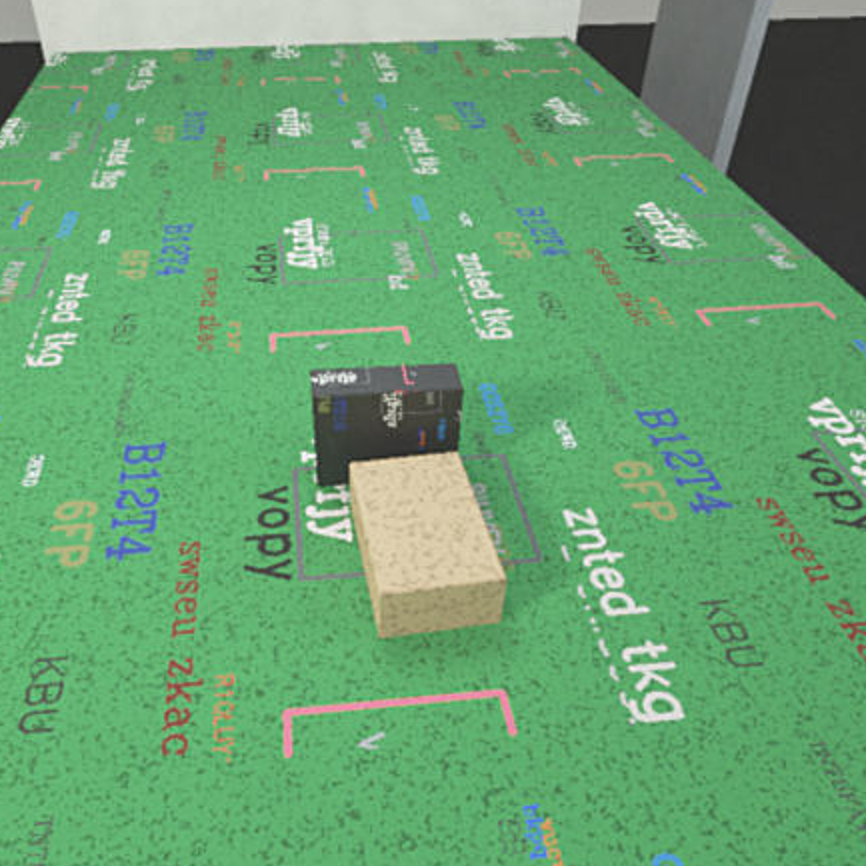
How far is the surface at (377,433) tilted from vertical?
0 degrees
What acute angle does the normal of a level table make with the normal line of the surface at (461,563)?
0 degrees
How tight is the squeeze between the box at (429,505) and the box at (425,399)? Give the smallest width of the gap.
1.2 cm
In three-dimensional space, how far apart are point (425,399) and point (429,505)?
5.6 cm
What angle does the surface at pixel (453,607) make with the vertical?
0 degrees
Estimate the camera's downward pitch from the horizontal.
37 degrees
